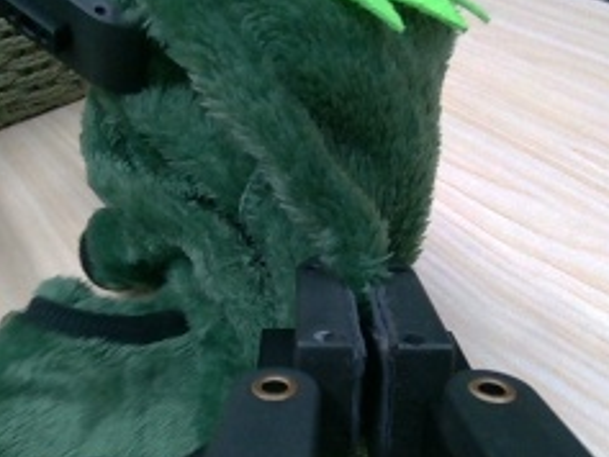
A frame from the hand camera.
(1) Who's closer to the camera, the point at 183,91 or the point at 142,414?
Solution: point at 183,91
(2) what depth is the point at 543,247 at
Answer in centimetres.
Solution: 24.6
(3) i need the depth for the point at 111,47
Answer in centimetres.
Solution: 13.9
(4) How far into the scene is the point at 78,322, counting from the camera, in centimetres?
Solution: 19.7
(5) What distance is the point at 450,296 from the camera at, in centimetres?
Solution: 22.9
